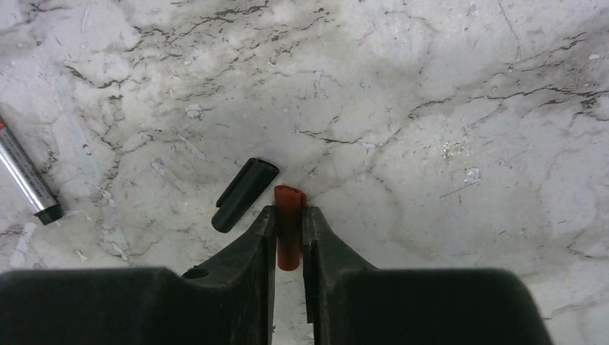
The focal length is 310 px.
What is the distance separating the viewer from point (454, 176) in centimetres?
14.0

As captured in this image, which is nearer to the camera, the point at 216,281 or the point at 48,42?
the point at 216,281

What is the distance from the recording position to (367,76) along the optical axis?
132 mm

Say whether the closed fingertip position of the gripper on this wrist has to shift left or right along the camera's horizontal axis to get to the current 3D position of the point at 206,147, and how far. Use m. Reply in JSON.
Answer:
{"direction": "left", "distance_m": 0.041}

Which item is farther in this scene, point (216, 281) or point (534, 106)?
point (534, 106)

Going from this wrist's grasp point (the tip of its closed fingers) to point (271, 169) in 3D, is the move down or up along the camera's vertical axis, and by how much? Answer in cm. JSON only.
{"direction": "up", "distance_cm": 2.1}

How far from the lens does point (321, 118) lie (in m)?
0.14

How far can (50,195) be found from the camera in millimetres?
159

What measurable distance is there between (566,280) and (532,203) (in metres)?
0.04

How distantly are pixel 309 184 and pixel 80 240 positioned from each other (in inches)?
5.18

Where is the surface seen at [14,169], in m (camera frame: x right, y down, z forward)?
(-0.144, -0.003, 0.152)

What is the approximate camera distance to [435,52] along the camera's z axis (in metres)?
0.13

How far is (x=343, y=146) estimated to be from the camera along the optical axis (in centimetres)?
14.1

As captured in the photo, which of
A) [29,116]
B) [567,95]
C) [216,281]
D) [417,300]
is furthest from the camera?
[29,116]

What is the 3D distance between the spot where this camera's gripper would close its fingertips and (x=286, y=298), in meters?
0.05

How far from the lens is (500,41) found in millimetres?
124

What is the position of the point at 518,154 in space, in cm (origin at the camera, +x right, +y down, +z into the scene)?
(9.3, -0.9, 13.5)

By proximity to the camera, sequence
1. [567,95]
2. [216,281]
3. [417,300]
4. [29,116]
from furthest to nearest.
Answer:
[29,116], [567,95], [216,281], [417,300]

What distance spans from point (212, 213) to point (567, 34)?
171mm

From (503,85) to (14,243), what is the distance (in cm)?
26.2

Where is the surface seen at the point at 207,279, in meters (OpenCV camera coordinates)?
(-0.012, 0.013, 0.039)

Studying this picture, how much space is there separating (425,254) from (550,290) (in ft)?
0.21

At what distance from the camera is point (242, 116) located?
142 millimetres

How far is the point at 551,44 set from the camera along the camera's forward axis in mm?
122

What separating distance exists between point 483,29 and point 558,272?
4.67 inches

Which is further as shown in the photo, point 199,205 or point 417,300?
point 199,205

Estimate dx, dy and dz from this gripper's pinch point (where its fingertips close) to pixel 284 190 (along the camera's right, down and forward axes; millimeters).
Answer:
(-3, -11, -6)
